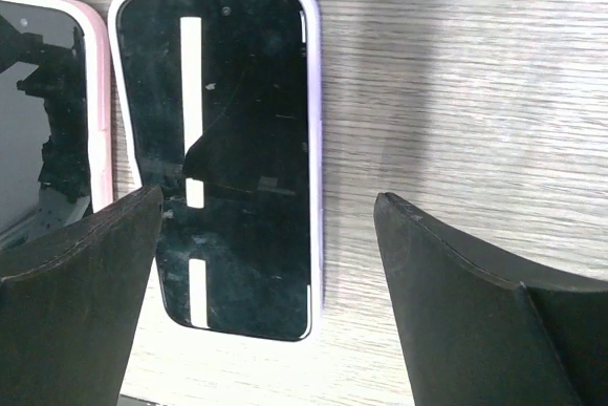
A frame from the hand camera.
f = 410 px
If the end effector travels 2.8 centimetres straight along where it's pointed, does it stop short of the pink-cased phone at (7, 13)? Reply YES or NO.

YES

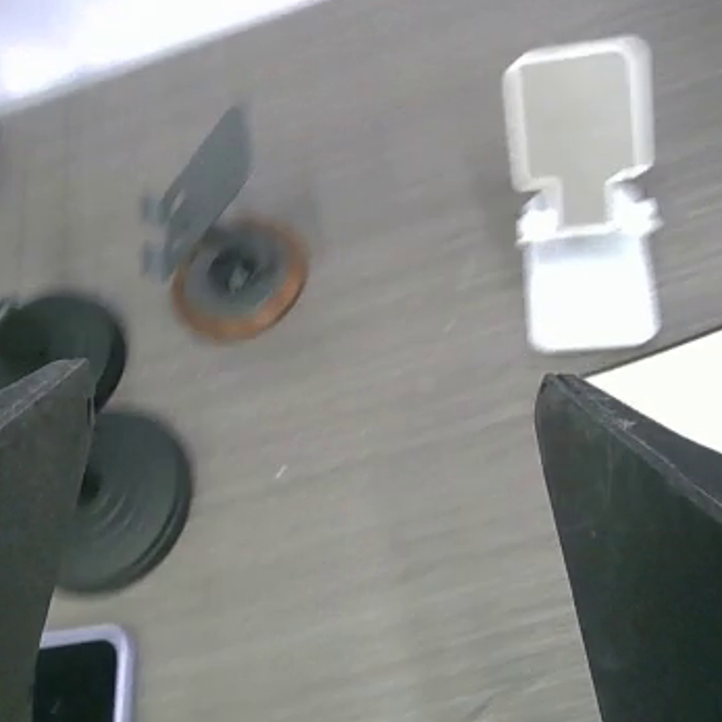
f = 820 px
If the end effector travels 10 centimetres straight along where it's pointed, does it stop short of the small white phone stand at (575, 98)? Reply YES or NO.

YES

